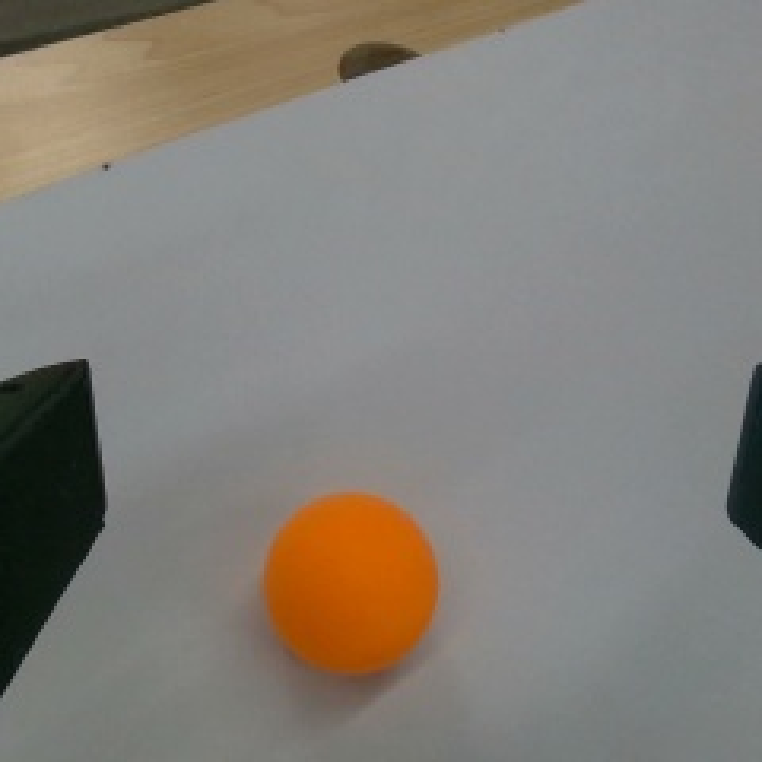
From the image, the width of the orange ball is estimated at 3.8 centimetres.
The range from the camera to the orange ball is 14.8 centimetres.
